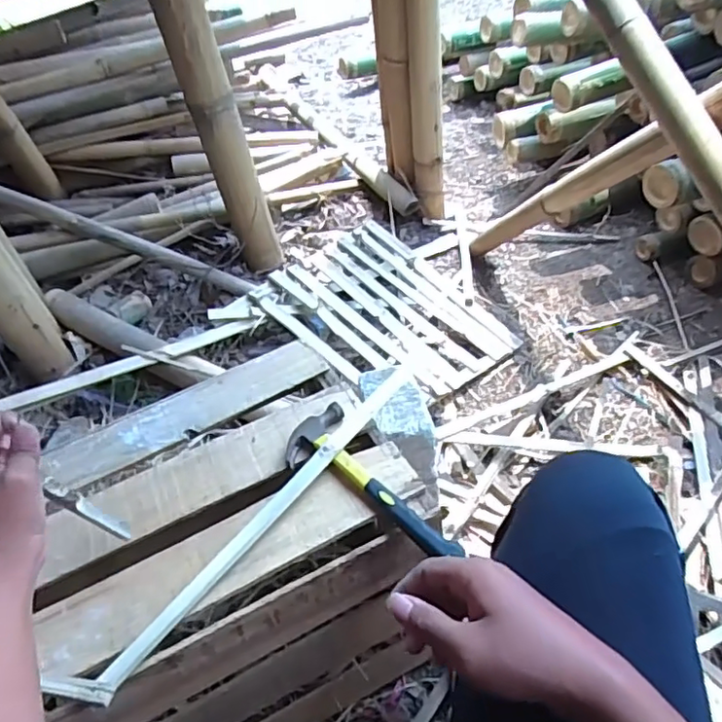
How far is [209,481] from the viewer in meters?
0.709

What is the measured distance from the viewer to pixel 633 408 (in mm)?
1147

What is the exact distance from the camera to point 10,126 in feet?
4.819

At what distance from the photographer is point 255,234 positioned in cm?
144.1

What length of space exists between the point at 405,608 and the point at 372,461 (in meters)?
0.292

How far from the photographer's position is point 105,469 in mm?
756

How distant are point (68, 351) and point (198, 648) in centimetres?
92.0

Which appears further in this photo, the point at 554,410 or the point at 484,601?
the point at 554,410

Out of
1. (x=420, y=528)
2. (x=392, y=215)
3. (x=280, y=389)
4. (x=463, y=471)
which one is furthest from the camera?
(x=392, y=215)

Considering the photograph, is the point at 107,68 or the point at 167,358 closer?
the point at 167,358

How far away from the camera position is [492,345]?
1262 millimetres

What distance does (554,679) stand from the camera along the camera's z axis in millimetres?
339

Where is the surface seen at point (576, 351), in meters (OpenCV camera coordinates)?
(0.456, -0.020, 1.253)

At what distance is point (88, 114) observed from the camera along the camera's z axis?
1.658 m

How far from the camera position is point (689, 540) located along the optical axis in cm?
93.8

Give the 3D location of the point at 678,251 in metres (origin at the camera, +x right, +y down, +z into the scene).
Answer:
(0.736, -0.253, 1.371)

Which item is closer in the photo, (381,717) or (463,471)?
(381,717)

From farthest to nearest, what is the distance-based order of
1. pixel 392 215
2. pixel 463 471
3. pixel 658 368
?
1. pixel 392 215
2. pixel 658 368
3. pixel 463 471

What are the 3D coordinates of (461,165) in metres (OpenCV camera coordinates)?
(0.320, -0.620, 1.883)

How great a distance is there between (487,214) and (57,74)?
47.25 inches

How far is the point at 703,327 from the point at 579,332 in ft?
0.899

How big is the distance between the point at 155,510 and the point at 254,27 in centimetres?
146.4

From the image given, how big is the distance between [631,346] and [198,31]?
1.078m
